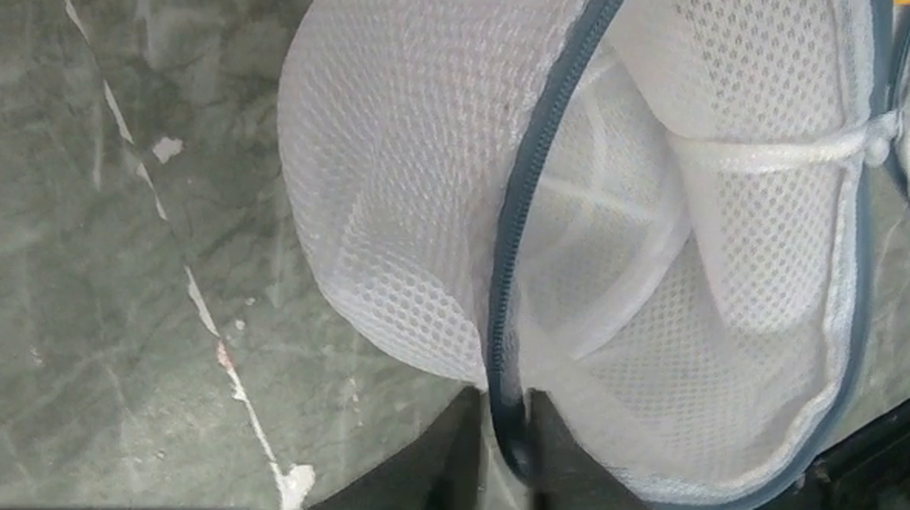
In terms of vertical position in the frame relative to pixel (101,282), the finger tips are further down.
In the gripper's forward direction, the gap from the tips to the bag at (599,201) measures 8 centimetres.
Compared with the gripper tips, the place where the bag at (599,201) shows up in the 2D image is higher.
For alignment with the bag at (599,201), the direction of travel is right.
